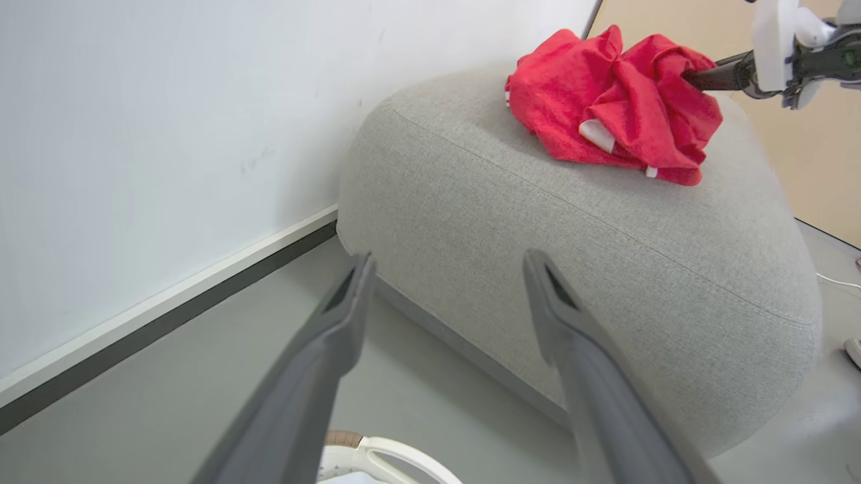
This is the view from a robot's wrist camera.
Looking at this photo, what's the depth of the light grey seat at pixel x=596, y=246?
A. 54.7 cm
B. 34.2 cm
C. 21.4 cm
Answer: B.
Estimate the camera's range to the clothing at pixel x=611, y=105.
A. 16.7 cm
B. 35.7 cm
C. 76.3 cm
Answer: B.
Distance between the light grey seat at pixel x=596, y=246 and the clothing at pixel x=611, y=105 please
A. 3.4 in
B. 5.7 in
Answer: B.
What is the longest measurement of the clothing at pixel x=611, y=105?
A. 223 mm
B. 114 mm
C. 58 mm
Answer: A.
